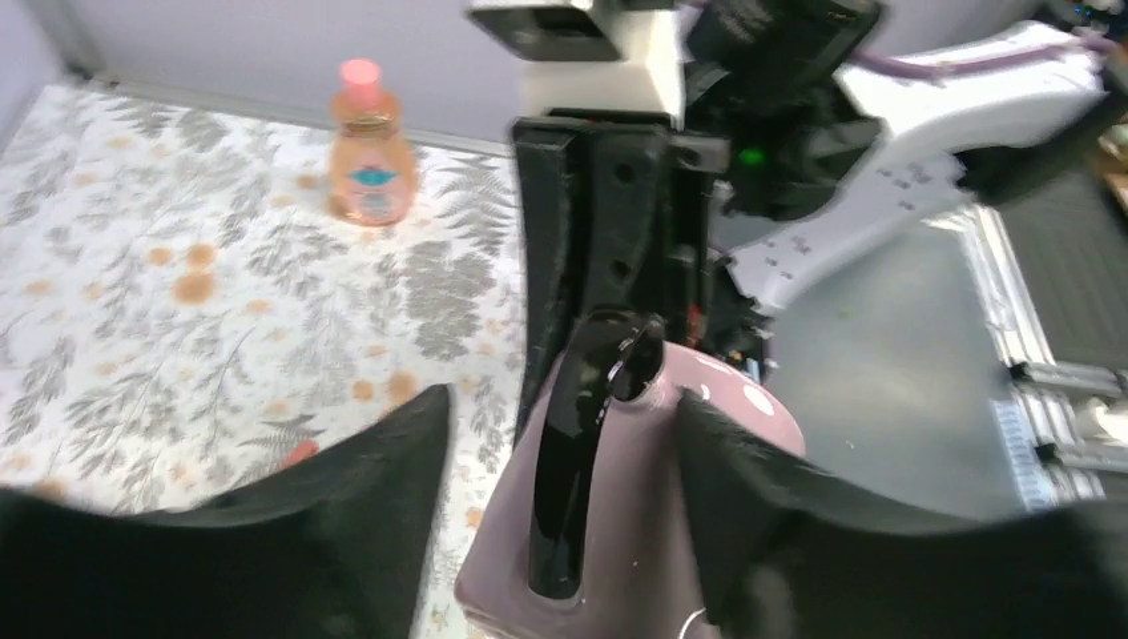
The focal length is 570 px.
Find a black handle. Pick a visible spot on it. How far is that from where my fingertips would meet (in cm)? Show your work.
Where the fingertips would meet: pixel (558, 397), depth ~ 14.9 cm
Black handle: pixel (612, 353), depth ~ 13.1 cm
Forward = object depth - fingertip depth = 13.1 - 14.9 = -1.8 cm
Right of the fingertips ~ 1.3 cm
Down from the fingertips ~ -1.2 cm
Total distance = sqrt(forward**2 + right**2 + down**2) = sqrt((-1.8)**2 + 1.3**2 + (-1.2)**2) = 2.5 cm
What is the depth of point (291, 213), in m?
0.657
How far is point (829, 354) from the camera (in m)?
0.720
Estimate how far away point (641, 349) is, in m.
0.139
